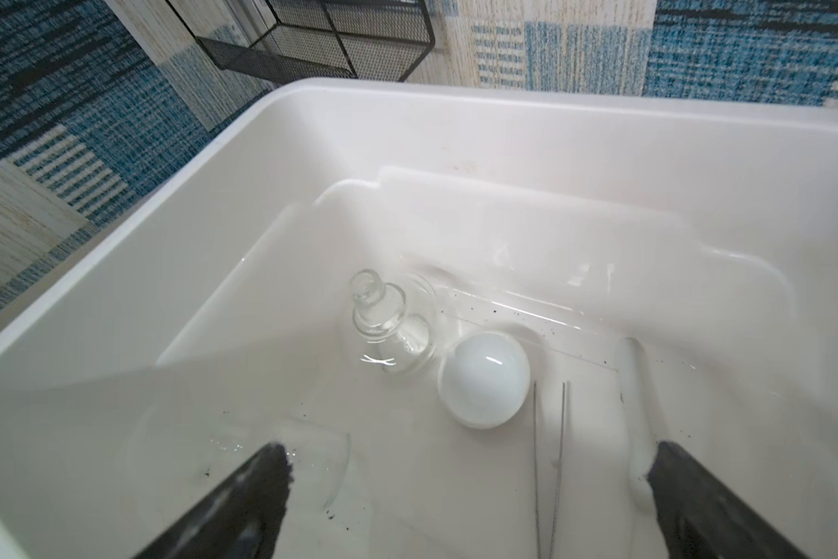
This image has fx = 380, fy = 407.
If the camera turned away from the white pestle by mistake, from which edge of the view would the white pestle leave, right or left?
Right.

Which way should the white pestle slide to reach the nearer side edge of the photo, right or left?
Right.

